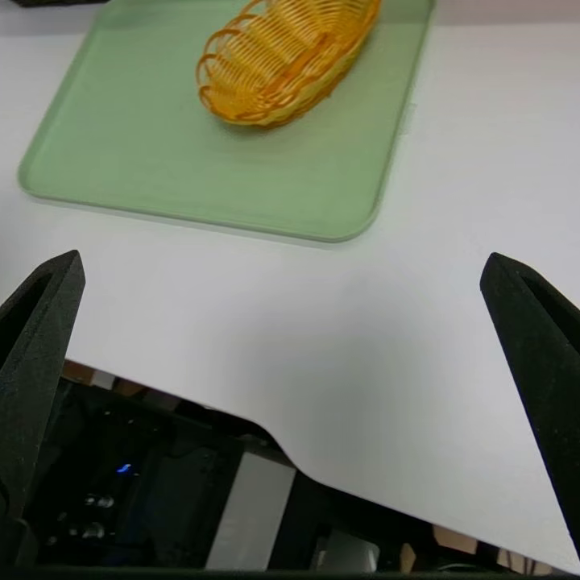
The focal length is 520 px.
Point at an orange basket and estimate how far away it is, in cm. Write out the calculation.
Location: (279, 57)
Edges: (198, 63), (352, 63)
Span in pixels = 352 − 198 = 154 px
Actual span ≈ 13.2 cm
Distance = focal length × actual span ÷ span in pixels = 520 × 13.2 ÷ 154 = 44.6 cm
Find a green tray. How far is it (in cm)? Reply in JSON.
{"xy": [132, 151], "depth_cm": 51.2}
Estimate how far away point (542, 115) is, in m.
0.383
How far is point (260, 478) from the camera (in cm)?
45.1
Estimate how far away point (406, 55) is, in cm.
44.3
